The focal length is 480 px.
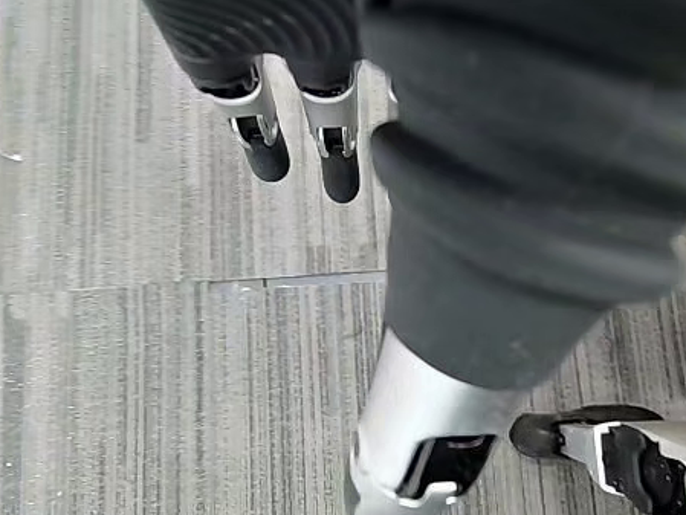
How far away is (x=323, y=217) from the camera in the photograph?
66.6 centimetres

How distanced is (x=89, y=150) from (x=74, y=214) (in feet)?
0.32

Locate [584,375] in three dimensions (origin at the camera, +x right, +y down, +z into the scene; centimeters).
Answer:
(30.3, 14.7, 57.5)

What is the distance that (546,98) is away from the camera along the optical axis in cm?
4.6

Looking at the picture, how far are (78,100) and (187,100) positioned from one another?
0.531 ft

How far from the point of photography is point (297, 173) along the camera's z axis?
68.7 cm

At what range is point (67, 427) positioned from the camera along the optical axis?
63.2cm

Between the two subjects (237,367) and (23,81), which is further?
(23,81)

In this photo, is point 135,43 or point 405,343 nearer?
point 405,343

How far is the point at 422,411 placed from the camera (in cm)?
7.8

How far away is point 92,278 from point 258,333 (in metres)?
0.25

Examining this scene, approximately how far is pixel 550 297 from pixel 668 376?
648 millimetres

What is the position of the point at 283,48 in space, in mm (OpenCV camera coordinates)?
(-11, -37, 93)

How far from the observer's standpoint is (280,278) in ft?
2.14

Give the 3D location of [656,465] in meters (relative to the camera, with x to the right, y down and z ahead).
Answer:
(0.227, 0.150, 0.322)

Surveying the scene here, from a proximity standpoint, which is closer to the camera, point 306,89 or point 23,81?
point 306,89

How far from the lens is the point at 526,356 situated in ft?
0.21

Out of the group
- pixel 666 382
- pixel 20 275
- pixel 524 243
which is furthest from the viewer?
pixel 20 275

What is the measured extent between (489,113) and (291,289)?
0.60m

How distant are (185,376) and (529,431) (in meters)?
0.44

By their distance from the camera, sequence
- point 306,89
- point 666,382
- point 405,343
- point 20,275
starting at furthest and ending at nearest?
point 20,275
point 666,382
point 306,89
point 405,343

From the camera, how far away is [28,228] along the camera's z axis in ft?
2.33

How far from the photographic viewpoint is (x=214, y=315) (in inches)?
25.54
